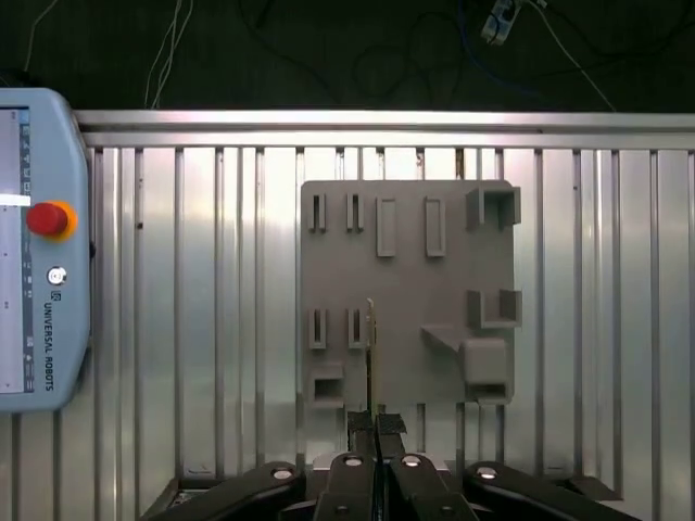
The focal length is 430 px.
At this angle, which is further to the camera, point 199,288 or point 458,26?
point 458,26

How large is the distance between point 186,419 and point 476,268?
32.1 centimetres

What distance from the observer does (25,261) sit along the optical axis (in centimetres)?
39.0

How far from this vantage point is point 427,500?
0.09m

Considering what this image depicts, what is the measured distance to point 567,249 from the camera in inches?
16.92

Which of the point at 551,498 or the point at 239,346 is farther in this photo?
the point at 239,346

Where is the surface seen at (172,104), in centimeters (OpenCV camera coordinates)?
(-50.9, -47.7, 125.4)

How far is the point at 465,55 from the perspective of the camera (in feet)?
4.15

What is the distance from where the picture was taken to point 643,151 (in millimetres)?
434

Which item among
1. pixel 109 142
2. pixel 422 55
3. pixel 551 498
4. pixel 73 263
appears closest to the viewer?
pixel 551 498

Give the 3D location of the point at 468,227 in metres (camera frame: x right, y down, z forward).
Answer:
(0.118, -0.038, 0.414)

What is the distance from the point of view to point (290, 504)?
0.342 feet

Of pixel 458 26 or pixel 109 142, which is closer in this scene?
pixel 109 142

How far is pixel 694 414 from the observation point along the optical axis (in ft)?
1.41

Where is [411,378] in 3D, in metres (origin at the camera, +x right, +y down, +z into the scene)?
(0.064, 0.109, 0.419)

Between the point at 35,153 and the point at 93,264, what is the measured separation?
0.366 feet

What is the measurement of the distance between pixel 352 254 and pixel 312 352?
0.10m

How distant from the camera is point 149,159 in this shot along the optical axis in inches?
16.66

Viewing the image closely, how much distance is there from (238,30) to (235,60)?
0.09 meters

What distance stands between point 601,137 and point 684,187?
0.10 m

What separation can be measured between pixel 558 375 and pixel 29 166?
54.1 cm

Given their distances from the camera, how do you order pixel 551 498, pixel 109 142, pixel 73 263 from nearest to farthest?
pixel 551 498
pixel 73 263
pixel 109 142

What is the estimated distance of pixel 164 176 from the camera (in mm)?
424
